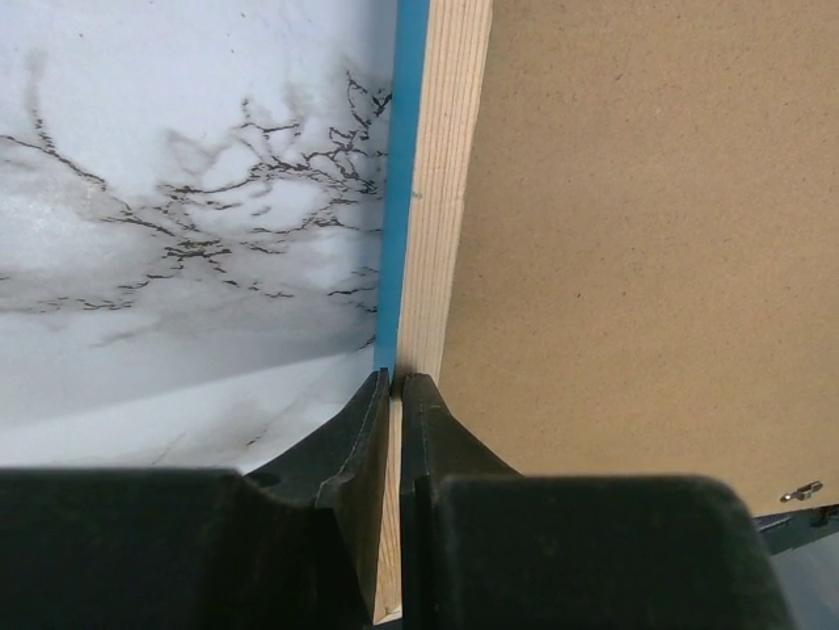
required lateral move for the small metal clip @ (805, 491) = Right
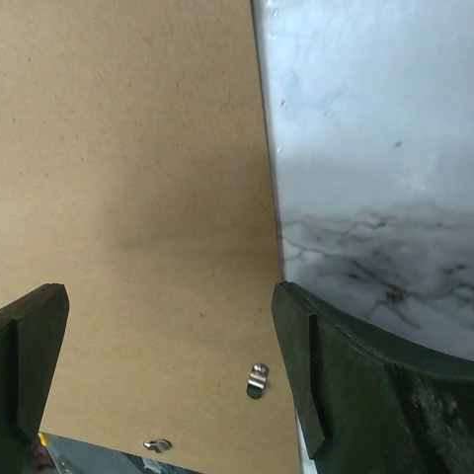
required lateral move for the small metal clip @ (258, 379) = Right
